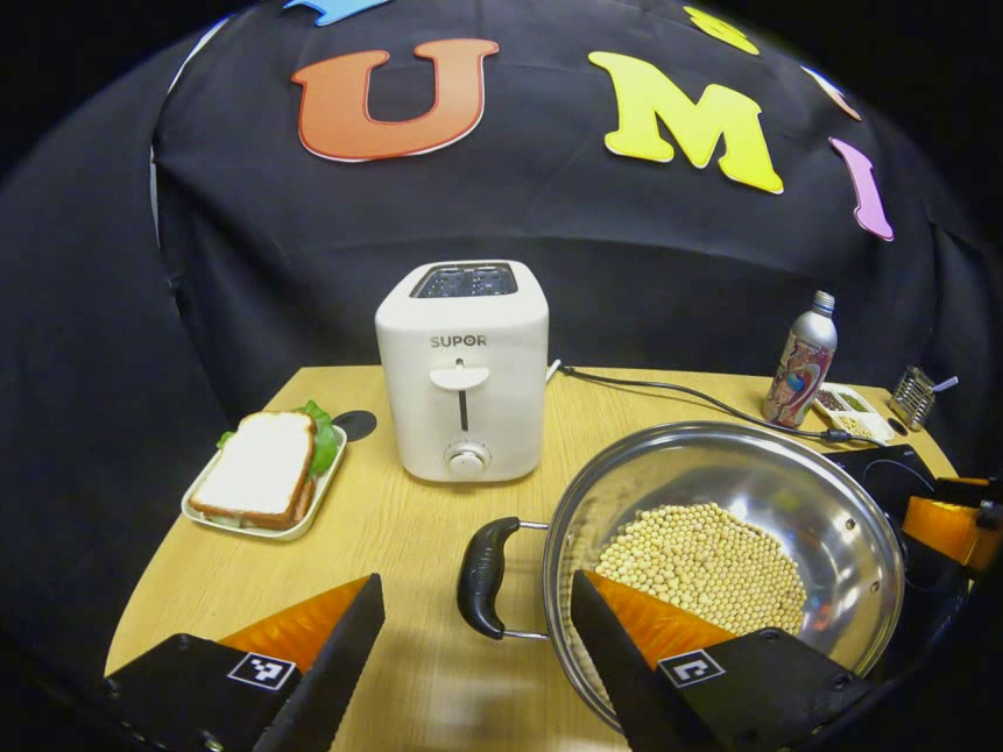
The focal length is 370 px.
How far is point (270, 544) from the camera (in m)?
0.24
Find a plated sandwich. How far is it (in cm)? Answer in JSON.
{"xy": [265, 472], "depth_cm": 26.1}
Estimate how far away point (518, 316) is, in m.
0.22
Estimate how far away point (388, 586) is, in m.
0.22
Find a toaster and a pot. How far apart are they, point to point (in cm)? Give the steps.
Toaster: at (463, 370), depth: about 22.9 cm
Pot: at (730, 489), depth: about 25.0 cm
Offset in the image plane: about 23.5 cm
Depth offset = 25.0 - 22.9 = 2.1 cm
Total distance = sqrt(offset in the image plane^2 + depth offset^2) = sqrt(23.5^2 + 2.1^2) = 23.6 cm
